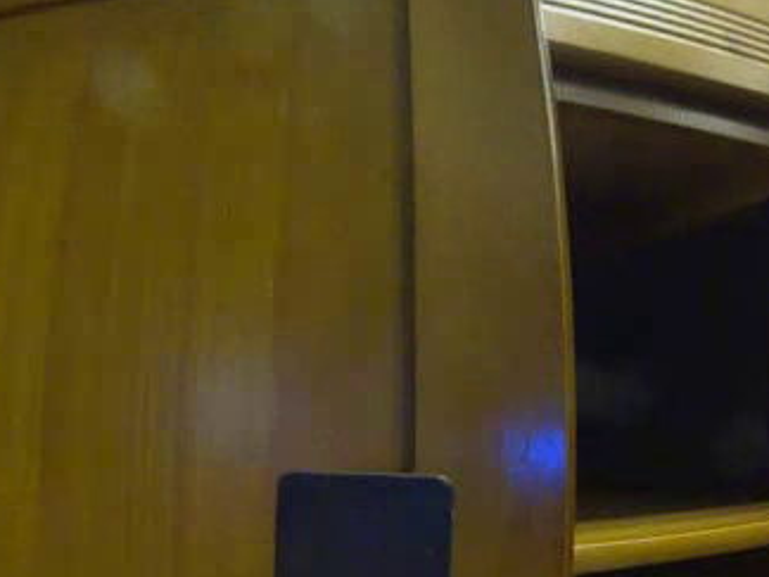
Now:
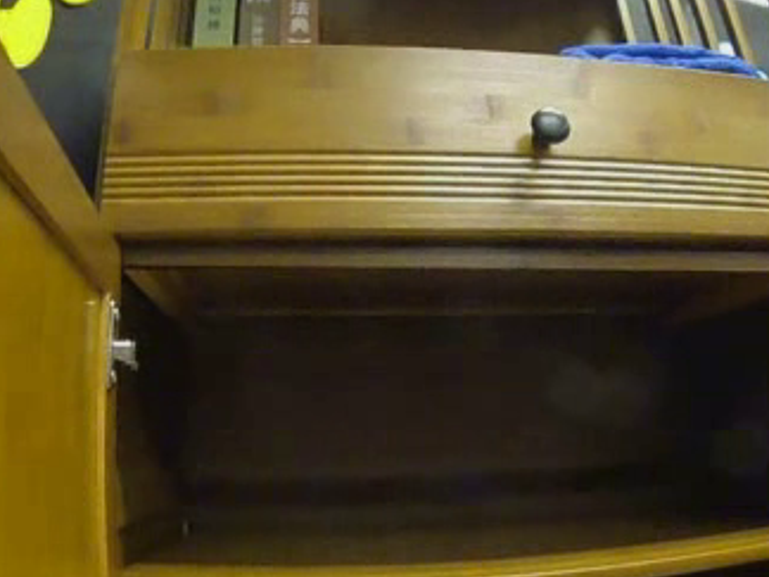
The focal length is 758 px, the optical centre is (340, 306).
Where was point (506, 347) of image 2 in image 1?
hidden
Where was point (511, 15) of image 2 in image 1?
out of view
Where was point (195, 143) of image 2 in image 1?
out of view
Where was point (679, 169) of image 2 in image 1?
out of view
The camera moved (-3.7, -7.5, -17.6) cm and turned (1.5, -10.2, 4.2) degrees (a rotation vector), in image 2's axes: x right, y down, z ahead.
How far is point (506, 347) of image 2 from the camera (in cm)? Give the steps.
In image 1: hidden, so can't triangulate
Estimated depth ≈ 79.1 cm
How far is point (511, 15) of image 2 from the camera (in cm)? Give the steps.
In image 1: out of view, so can't triangulate
Estimated depth ≈ 96.2 cm
